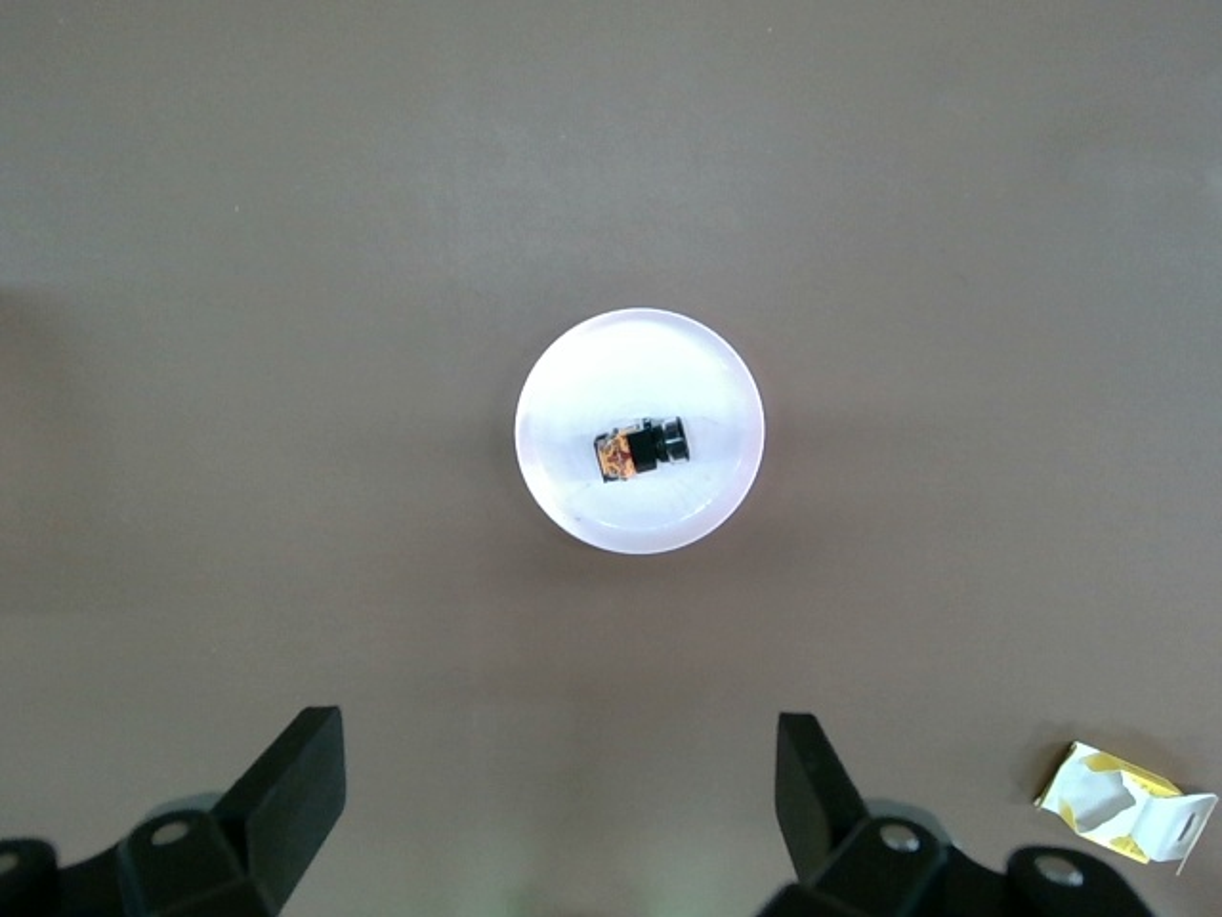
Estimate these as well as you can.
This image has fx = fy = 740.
Give me the width of the plate, please. (in m) 0.187
The box near (1121, 807) and the plate near (625, 367): distance, in m? 0.556
